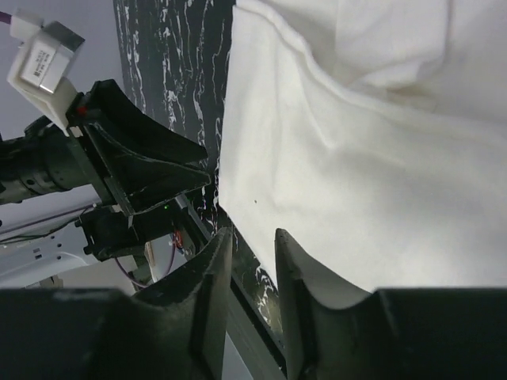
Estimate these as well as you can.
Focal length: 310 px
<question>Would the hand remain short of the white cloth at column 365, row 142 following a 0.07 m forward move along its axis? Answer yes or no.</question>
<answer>No.</answer>
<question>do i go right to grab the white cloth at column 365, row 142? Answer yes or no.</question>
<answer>Yes.</answer>
